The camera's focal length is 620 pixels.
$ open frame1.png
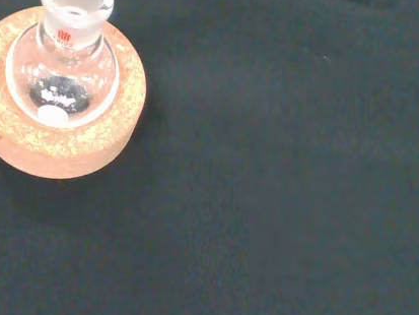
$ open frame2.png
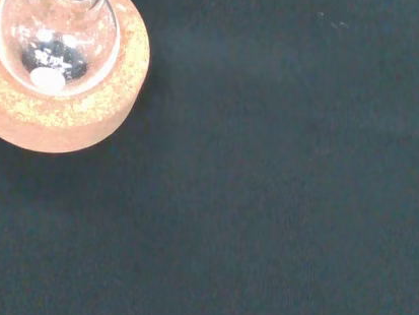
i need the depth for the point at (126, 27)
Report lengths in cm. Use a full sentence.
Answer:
In this image, the depth of the point at (126, 27) is roughly 26.4 cm.
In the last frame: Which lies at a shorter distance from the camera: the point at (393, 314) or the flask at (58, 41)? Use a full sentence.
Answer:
Between the point at (393, 314) and the flask at (58, 41), the one closer to the camera is the flask at (58, 41).
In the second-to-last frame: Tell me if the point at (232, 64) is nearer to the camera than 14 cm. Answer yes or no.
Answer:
no
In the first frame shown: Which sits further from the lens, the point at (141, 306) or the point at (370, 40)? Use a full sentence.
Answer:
Between the point at (370, 40) and the point at (141, 306), the more distant from the lens is the point at (370, 40).
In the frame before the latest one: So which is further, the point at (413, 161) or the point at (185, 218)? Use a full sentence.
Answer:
Between the point at (413, 161) and the point at (185, 218), the object deeper in the scene is the point at (413, 161).
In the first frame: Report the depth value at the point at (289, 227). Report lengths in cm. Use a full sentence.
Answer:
From where the picture was taken, the point at (289, 227) is about 32.1 cm away.
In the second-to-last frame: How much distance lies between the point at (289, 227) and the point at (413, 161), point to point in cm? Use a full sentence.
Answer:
Taking depth into account, the point at (289, 227) and the point at (413, 161) are 9.0 cm apart.
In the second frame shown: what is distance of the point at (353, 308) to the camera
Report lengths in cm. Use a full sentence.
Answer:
The point at (353, 308) lies at roughly 28.7 cm from the camera.
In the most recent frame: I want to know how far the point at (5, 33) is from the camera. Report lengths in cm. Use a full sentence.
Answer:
The scene depth at the point at (5, 33) is 23.9 cm.
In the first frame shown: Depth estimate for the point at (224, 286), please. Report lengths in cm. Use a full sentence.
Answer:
Seen from the camera, the point at (224, 286) lies at a depth of 29.9 cm.
